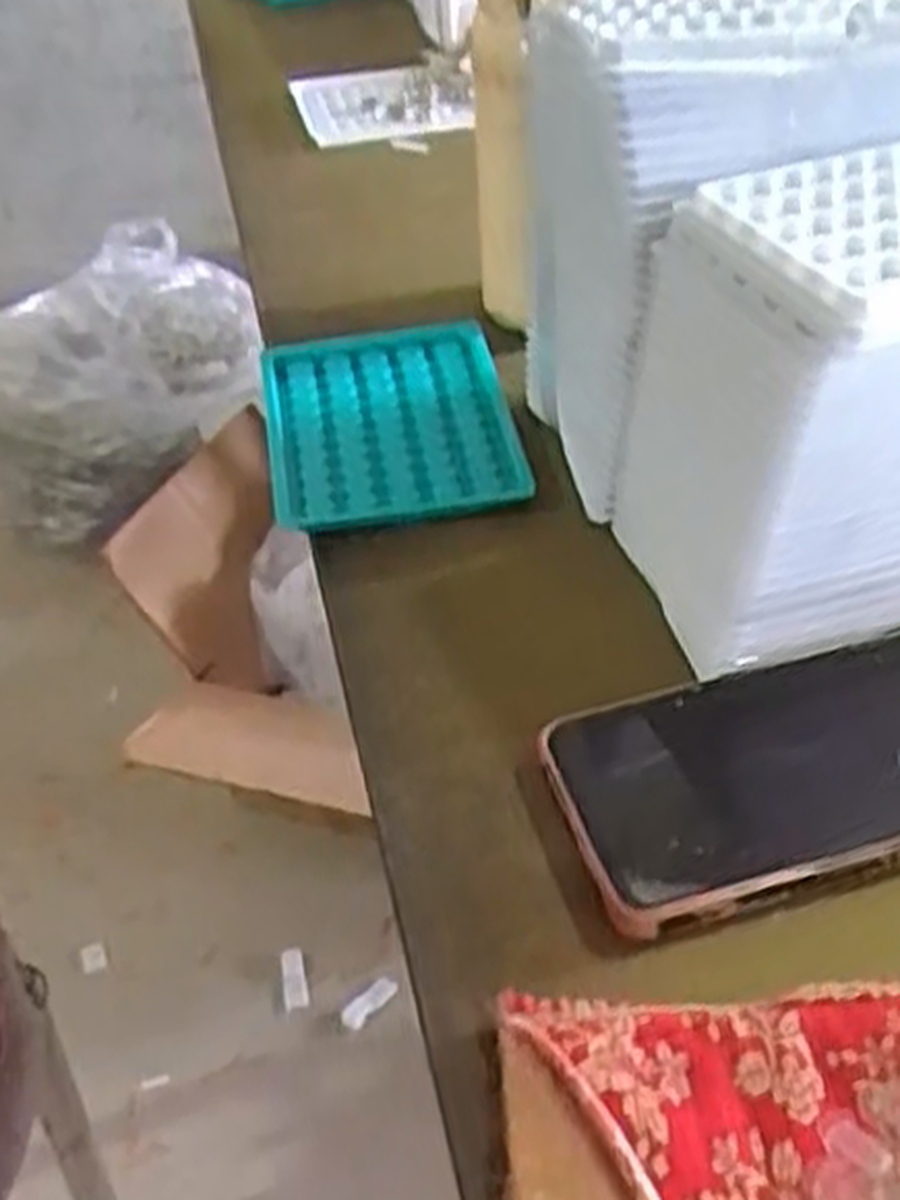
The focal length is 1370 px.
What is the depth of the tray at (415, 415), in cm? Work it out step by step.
Edge pixels: (267, 454), (514, 421)
True size ≈ 9.9 cm
Size in the image = √((514 - 267)² + (454 - 421)²) = 249 px
Depth = focal length · true size / size in the image = 1370 · 9.9 / 249 = 54.5 cm
